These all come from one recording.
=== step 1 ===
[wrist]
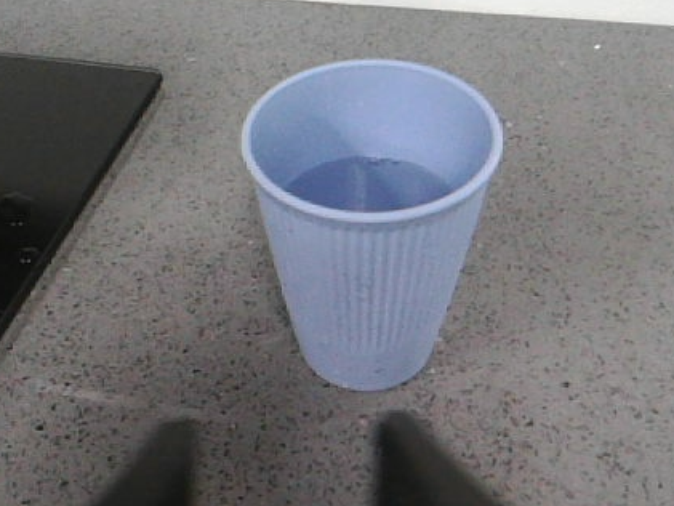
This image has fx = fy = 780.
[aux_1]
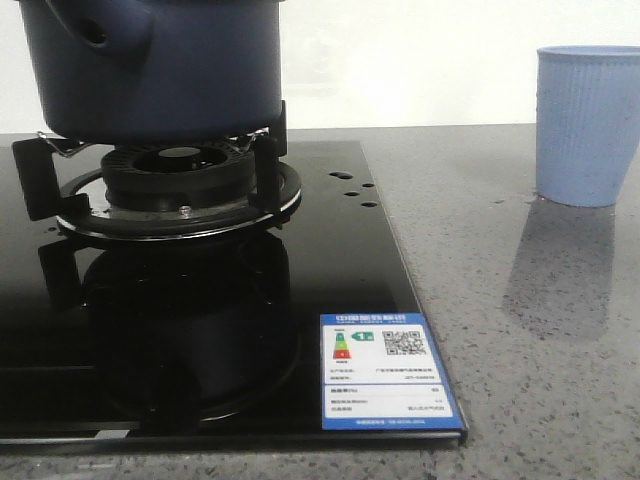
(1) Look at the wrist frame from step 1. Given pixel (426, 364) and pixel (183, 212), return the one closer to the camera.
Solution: Of pixel (426, 364) and pixel (183, 212), the shallower in depth is pixel (426, 364).
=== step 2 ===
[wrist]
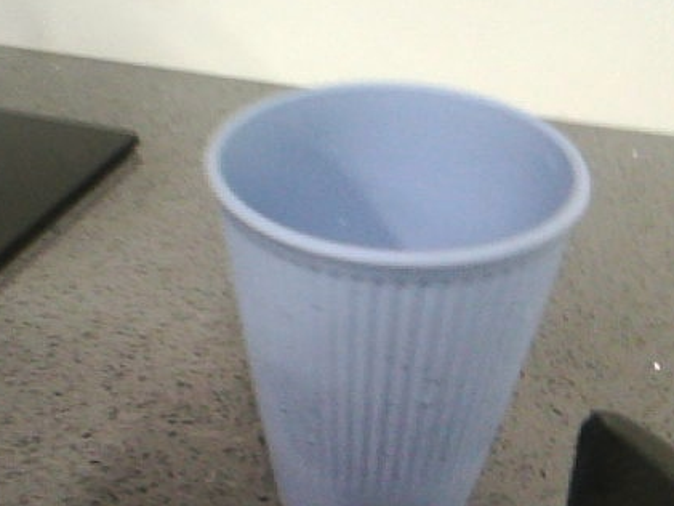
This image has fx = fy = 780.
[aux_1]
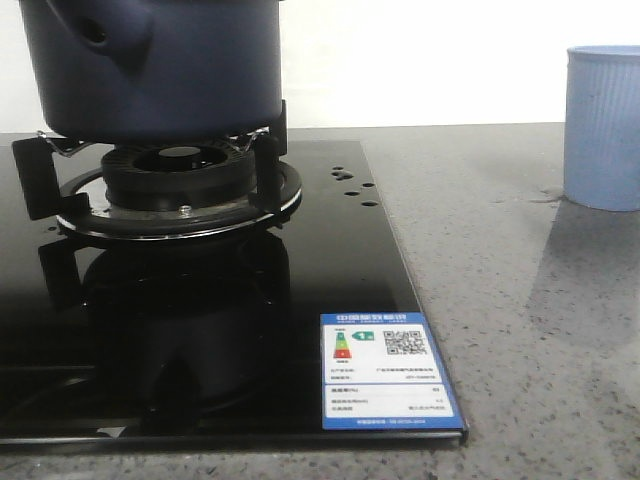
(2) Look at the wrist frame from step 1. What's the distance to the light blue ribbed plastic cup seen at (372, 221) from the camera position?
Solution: The light blue ribbed plastic cup seen at (372, 221) appears at a camera distance of 0.220 metres.
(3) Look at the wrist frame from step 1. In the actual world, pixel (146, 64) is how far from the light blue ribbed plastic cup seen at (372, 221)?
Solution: Going straight from pixel (146, 64) to the light blue ribbed plastic cup seen at (372, 221) covers 0.304 metres.
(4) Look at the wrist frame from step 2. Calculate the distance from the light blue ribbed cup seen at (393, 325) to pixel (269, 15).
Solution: The light blue ribbed cup seen at (393, 325) and pixel (269, 15) sit about 0.348 metres from each other.
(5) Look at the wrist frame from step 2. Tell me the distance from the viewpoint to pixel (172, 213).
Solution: Pixel (172, 213) sits 0.358 metres from the camera.
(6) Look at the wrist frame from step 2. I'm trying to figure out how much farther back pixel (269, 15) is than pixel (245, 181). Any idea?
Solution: Pixel (269, 15) is farther from the camera than pixel (245, 181) by 0.274 metres.
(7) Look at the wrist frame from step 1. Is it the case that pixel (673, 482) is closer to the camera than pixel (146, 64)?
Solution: yes
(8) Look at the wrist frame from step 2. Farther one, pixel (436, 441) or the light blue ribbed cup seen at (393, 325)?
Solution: Between pixel (436, 441) and the light blue ribbed cup seen at (393, 325), the one lying at greater depth is pixel (436, 441).
